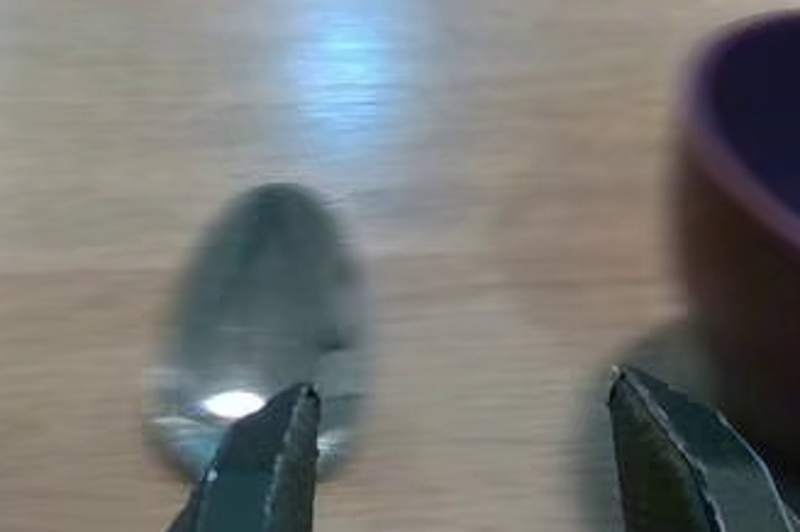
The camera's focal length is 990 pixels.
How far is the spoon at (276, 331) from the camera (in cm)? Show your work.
Physical size: about 3.8 cm
Opposite edges: (162, 331), (364, 331)
Apparent size = 364 - 162 = 202 px
Depth = focal length * physical size / apparent size = 990 * 3.8 / 202 = 18.6 cm
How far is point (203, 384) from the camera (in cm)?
17.9
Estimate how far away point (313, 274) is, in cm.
19.3
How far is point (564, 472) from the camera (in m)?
0.19
